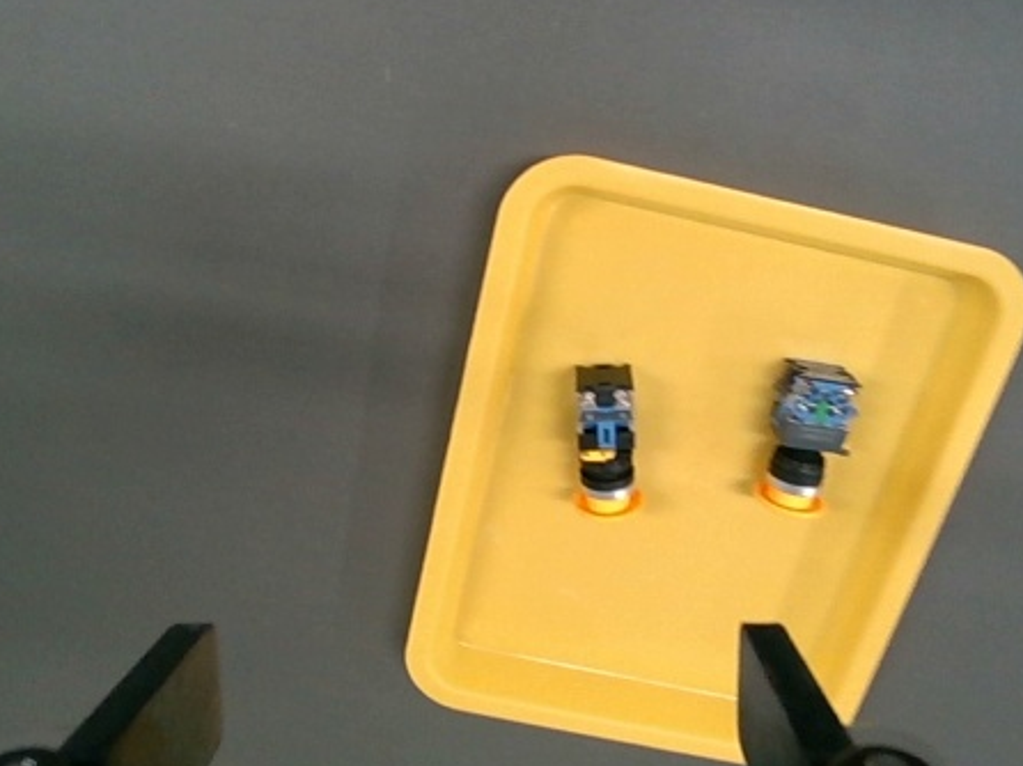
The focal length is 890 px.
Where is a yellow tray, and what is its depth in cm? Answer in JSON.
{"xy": [563, 615], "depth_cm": 53.6}
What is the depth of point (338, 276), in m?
0.468
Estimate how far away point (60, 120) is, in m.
0.445
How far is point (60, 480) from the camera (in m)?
0.516
